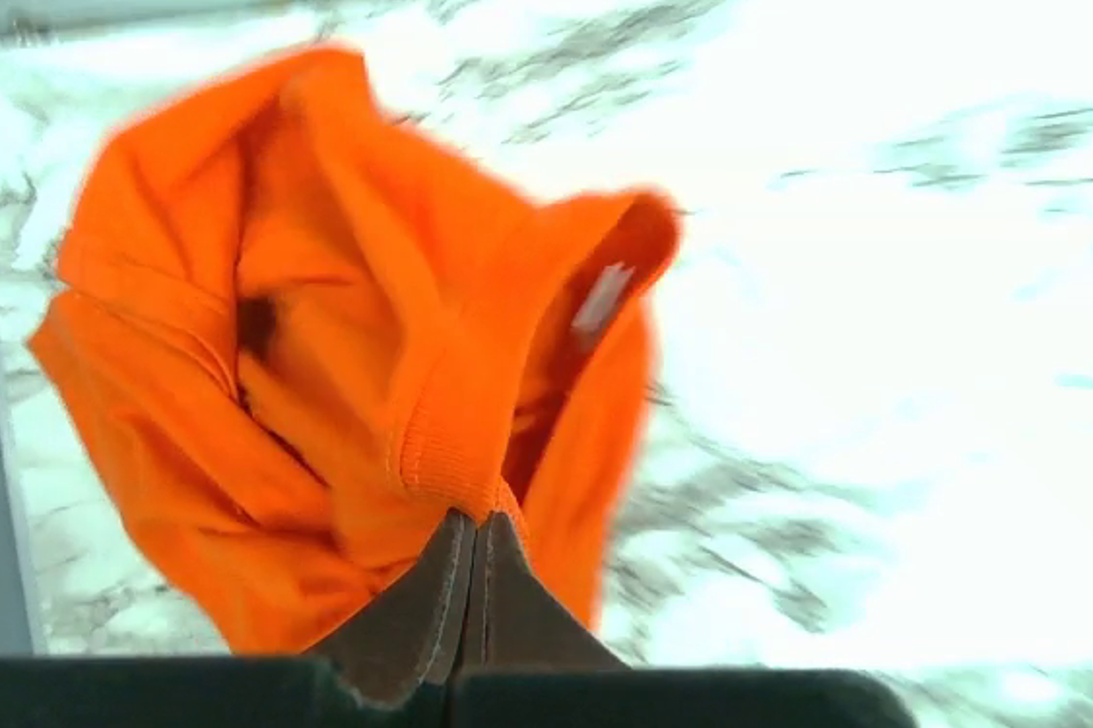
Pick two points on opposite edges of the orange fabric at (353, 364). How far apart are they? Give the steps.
Real size ≈ 20.4 cm
Endpoints: (57, 297), (636, 429)
Apparent size = √((636 − 57)² + (429 − 297)²) = 594 px
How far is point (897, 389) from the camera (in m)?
0.288
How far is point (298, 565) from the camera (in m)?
0.244
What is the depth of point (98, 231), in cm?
23.8
